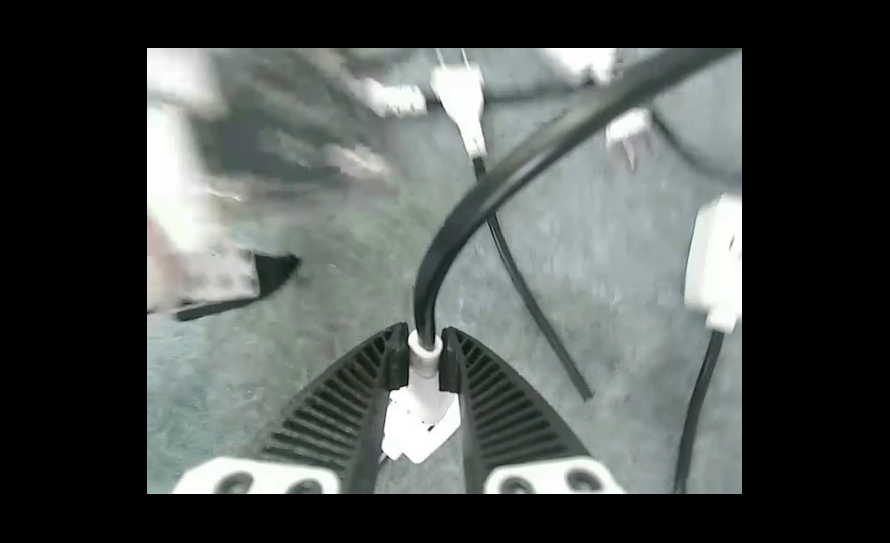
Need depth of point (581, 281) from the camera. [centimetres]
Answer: Roughly 21.2 centimetres
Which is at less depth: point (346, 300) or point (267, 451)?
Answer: Point (267, 451)
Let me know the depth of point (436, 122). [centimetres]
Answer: Roughly 21.9 centimetres
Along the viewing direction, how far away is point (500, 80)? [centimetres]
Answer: Roughly 22.0 centimetres
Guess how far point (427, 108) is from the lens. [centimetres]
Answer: Roughly 21.6 centimetres
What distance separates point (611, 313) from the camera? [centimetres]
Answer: Roughly 21.1 centimetres
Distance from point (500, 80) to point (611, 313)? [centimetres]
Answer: Roughly 13.4 centimetres
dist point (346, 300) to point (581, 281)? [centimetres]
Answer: Roughly 12.0 centimetres
